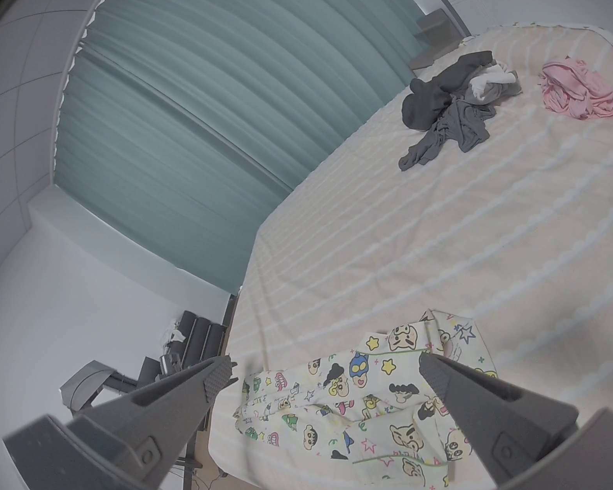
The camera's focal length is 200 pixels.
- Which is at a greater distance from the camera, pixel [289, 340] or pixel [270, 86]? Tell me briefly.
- I think pixel [270, 86].
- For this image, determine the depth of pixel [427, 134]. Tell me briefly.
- The depth is 18.8 in.
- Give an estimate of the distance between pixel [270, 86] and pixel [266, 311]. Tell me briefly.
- Estimated: 55.0 in.
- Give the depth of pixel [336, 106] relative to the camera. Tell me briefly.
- Estimated at 49.5 in.
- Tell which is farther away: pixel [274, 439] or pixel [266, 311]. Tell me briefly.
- Pixel [266, 311] is more distant.
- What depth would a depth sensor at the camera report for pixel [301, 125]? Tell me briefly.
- 53.0 in from the camera.
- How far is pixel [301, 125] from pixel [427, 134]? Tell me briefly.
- I get 43.2 in.
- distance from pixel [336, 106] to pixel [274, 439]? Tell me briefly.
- 67.2 in
